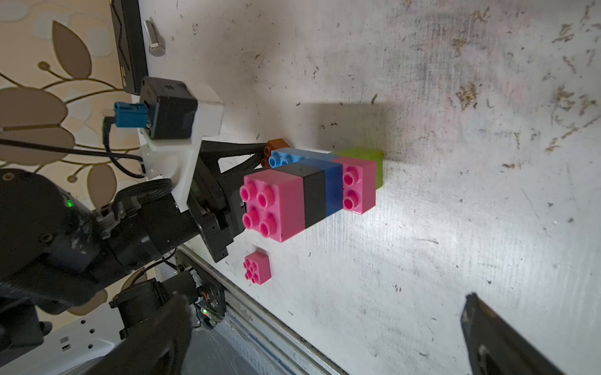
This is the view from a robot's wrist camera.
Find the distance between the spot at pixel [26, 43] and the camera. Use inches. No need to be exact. Estimated at 22 inches.
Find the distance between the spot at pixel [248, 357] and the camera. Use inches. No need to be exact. Estimated at 19 inches.
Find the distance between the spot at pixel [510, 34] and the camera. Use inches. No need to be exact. Estimated at 5 inches.
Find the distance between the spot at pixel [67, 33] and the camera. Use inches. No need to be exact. Estimated at 23 inches.
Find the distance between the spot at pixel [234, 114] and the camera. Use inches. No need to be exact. Estimated at 14 inches.
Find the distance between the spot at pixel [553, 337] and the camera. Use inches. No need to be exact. Estimated at 6 inches.
